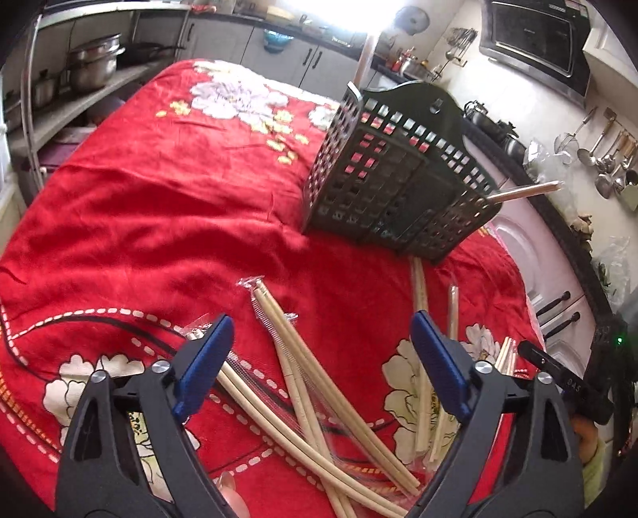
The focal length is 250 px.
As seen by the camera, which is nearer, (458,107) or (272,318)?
(272,318)

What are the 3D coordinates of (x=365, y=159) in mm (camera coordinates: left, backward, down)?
(-33, -163, -67)

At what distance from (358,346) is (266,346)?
65mm

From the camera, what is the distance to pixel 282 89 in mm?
401

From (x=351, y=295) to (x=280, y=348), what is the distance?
0.072m

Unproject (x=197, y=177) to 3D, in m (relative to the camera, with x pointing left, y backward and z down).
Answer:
(0.107, -0.192, -0.068)

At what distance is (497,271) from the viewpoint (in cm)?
32.0

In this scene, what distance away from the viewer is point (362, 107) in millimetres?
138

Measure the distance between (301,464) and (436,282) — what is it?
221mm

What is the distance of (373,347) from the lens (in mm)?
168

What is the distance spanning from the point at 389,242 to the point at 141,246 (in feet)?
0.721

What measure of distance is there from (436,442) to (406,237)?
19.5 centimetres

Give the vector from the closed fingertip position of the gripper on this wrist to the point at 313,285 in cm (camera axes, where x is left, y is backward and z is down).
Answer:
(0.3, -5.0, -1.2)

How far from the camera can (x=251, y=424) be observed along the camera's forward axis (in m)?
0.108

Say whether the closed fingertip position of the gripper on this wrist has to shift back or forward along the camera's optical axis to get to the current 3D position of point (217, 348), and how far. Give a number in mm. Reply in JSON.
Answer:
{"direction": "back", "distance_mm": 41}

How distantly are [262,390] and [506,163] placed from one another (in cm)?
76.7

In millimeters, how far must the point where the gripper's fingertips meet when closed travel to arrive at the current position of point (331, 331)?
40

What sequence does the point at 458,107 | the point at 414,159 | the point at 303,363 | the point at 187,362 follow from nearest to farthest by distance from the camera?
the point at 187,362 < the point at 303,363 < the point at 414,159 < the point at 458,107

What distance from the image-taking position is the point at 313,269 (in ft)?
0.619

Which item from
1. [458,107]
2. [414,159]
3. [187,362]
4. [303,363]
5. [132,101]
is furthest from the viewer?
[132,101]

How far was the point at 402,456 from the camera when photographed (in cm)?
12.0

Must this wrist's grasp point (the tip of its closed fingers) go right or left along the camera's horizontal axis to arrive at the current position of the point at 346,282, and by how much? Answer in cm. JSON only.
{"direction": "right", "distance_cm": 2.3}

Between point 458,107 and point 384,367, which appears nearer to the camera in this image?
point 384,367

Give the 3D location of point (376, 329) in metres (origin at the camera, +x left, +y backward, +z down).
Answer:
(-0.044, -0.178, 0.057)

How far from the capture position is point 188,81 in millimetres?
300

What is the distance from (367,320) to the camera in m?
0.179
